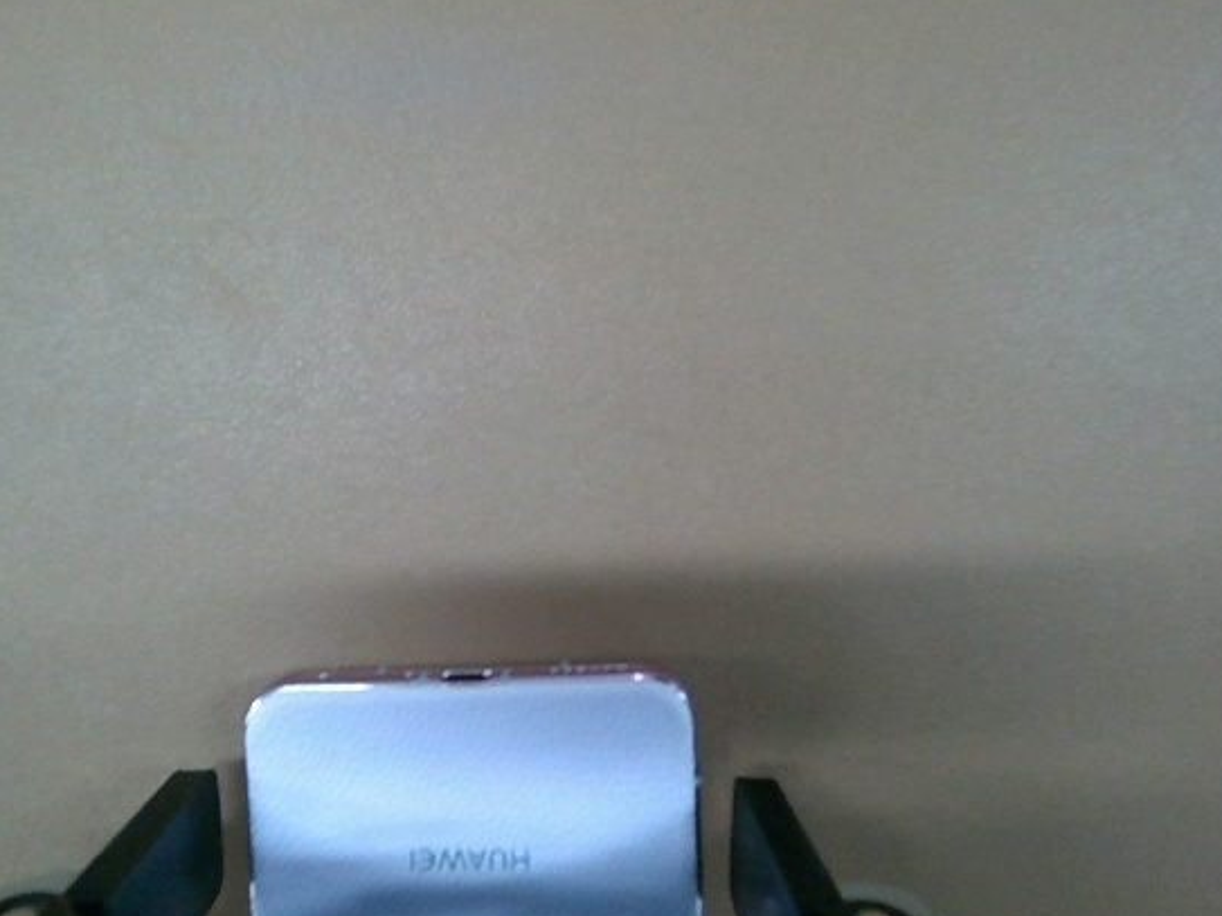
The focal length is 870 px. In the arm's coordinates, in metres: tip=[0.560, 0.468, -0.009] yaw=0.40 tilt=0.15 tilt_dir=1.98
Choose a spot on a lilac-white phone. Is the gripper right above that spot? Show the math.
Lilac-white phone: at (466, 849)
Where the gripper would land: (483, 797)
Gap right in the picture ≈ -0.001 m
Gap up in the picture ≈ -0.001 m
Picture right, in the arm's axes = (cos(yaw), sin(yaw)) = (cos(0.40), sin(0.40)) = (0.921, 0.389)
Picture up, in the arm's axes = (-sin(yaw), cos(yaw)) = (-0.389, 0.921)
Move = gap right × picture right + gap up × picture up = -0.001 × (0.921, 0.389) + (-0.001) × (-0.389, 0.921) = (-0.001, -0.001) m
Target = tip + move = (0.560, 0.468) + (-0.001, -0.001) = (0.559, 0.467) m
Length of the move = √((-0.001)² + (-0.001)²) = 0.001 m
Lined up (within 0.02 m)? 0.001 < 0.02, so yes
